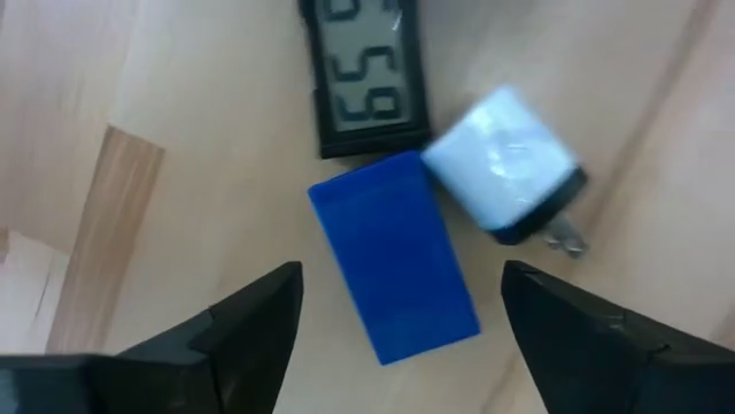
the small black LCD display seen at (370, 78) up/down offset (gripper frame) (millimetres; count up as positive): 54
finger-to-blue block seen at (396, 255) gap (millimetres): 6
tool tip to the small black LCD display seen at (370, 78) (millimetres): 59
